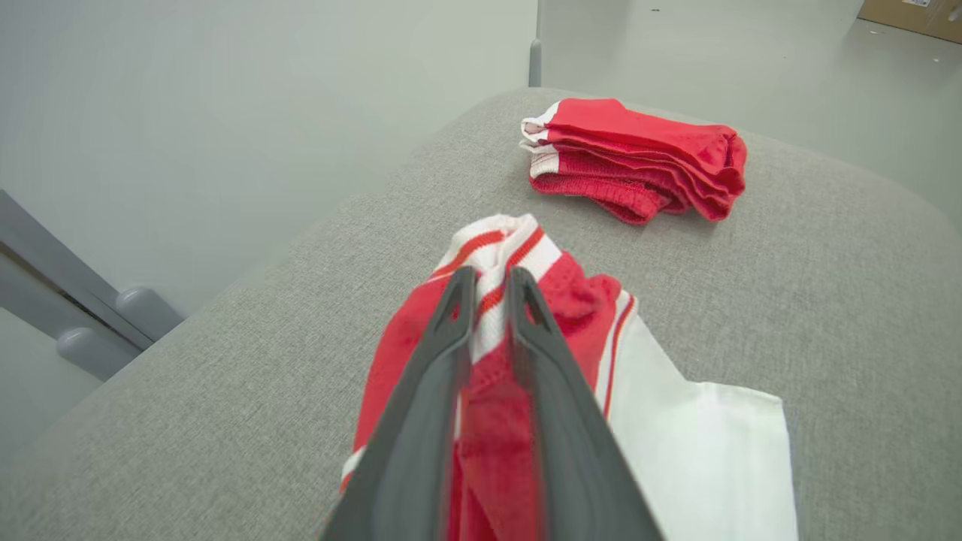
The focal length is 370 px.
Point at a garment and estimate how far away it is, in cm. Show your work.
Position in the image: (642, 162)
Opposite edges: (523, 137), (743, 190)
Size in pixels = √((743 − 523)² + (190 − 137)²) = 226 px
Real size ≈ 15.4 cm
Depth = focal length × real size / size in pixels = 370 × 15.4 / 226 = 25.2 cm
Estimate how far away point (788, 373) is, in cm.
19.3
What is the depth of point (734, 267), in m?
0.24
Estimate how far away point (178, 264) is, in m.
0.46
